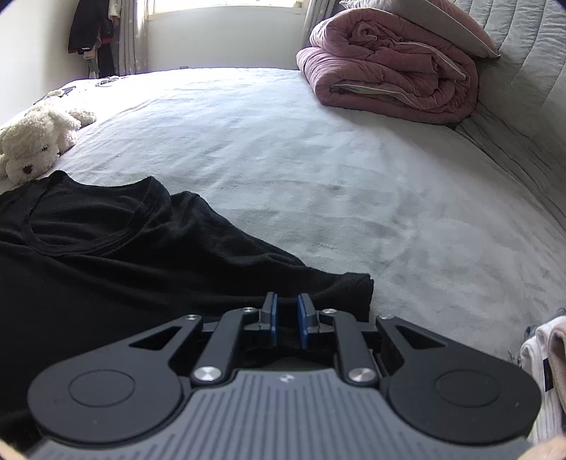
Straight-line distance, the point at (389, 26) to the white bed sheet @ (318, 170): 0.559 m.
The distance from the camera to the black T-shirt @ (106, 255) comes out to 0.192 m.
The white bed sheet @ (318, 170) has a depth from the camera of 0.335 m.
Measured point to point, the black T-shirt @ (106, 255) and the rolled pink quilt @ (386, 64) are 0.734 m apart.
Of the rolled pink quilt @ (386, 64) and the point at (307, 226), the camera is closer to the point at (307, 226).
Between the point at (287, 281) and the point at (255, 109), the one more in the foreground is the point at (287, 281).
